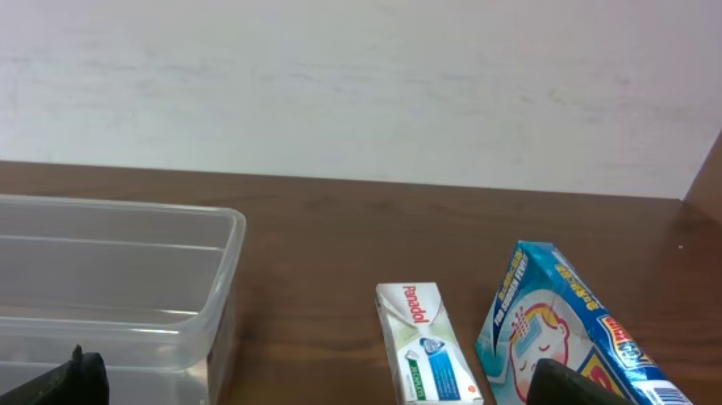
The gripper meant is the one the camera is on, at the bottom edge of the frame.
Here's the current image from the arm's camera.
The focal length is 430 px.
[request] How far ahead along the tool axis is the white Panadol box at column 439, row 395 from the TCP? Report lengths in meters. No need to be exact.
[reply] 0.13 meters ahead.
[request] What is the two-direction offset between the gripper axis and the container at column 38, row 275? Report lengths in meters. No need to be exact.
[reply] The in-plane displacement from the gripper axis to the container at column 38, row 275 amounts to 0.22 meters to the left and 0.10 meters down.
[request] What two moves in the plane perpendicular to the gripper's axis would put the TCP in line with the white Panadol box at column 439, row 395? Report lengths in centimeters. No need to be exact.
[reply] Shift 8 centimeters to the right and 13 centimeters down.
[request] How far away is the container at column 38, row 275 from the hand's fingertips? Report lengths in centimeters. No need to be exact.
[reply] 33 centimeters from the fingertips.
